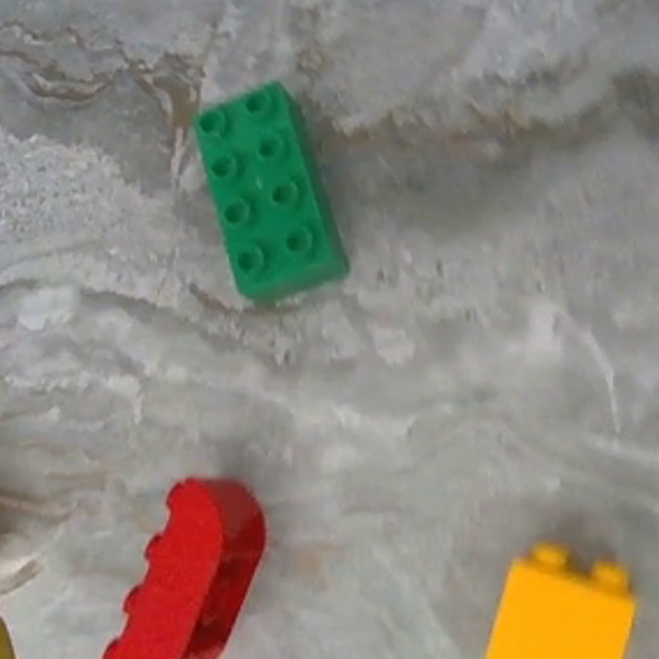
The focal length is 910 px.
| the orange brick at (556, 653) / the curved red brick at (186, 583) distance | 10.0 cm |
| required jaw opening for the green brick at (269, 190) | 3.3 cm |
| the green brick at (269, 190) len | 6.5 cm |
